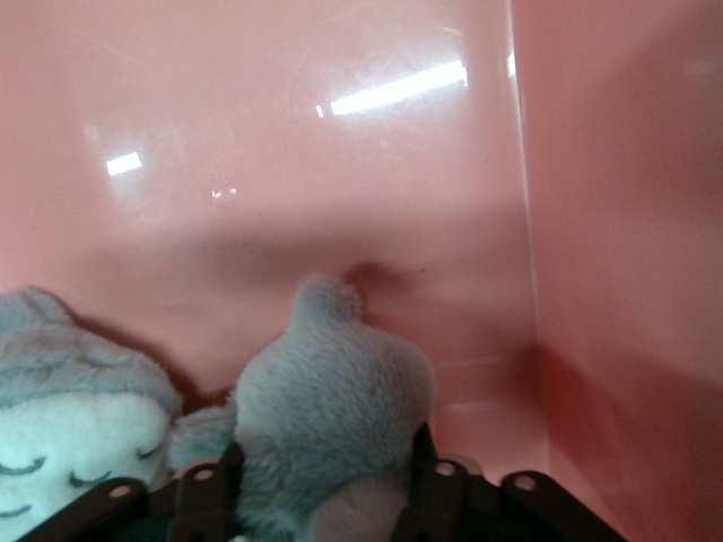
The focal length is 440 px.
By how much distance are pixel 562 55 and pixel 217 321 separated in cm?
14.9

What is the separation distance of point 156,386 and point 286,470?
0.250 ft

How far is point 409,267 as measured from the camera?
165mm

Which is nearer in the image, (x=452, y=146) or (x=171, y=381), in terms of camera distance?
(x=452, y=146)

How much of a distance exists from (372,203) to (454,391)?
8.2 centimetres

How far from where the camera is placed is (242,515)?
109 mm

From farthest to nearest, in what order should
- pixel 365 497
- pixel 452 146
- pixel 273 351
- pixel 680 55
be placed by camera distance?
1. pixel 452 146
2. pixel 273 351
3. pixel 365 497
4. pixel 680 55

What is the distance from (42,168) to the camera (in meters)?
0.168

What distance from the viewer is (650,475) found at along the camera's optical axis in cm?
10.0

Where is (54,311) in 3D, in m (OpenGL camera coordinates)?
(-0.125, -0.016, -0.175)

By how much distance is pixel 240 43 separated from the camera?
15.1 cm

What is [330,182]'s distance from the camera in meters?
0.160

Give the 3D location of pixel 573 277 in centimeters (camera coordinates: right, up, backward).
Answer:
(6.0, -0.1, -12.4)

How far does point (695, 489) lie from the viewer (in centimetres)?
8.5

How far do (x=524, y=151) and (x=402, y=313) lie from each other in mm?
73

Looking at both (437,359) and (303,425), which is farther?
(437,359)

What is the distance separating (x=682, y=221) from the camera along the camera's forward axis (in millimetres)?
75

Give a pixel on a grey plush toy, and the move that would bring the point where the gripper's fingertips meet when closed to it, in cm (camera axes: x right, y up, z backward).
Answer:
[328, 395], offset (0.1, 2.6, 4.4)
